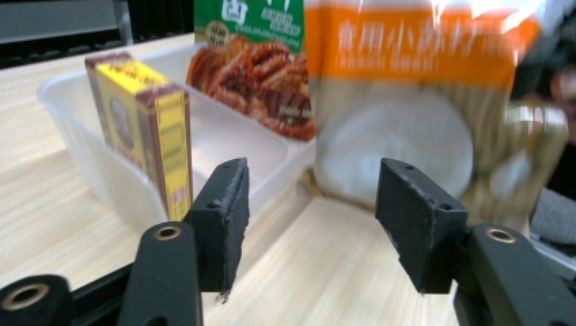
Along the viewing direction, how far away is pixel (x=218, y=65)?
Answer: approximately 11.1 inches
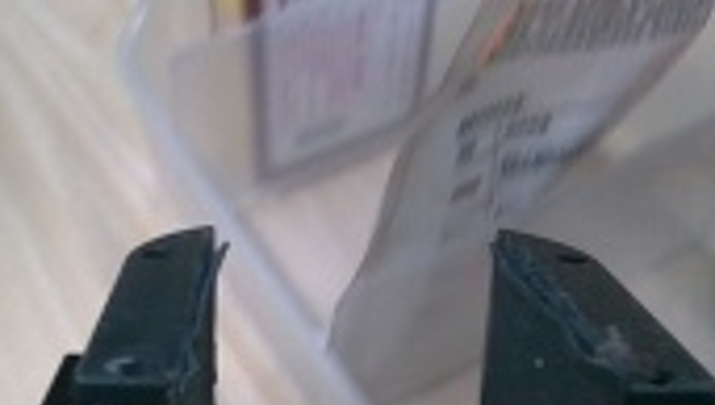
Along the viewing direction, how far away is pixel (x=604, y=6)?
Answer: approximately 6.2 inches
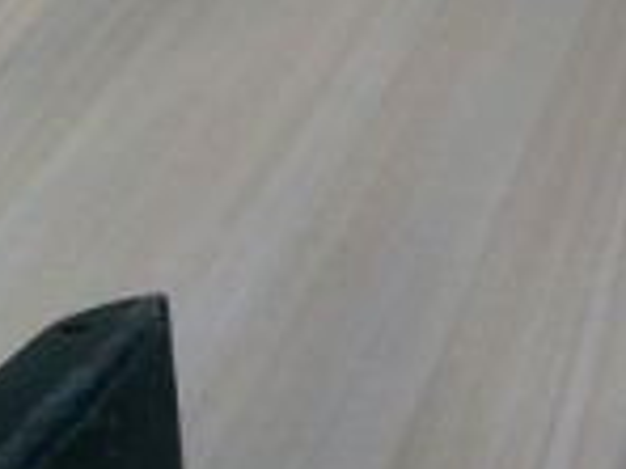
Along the viewing direction, how far away is pixel (x=526, y=340)?
Answer: approximately 6.0 inches
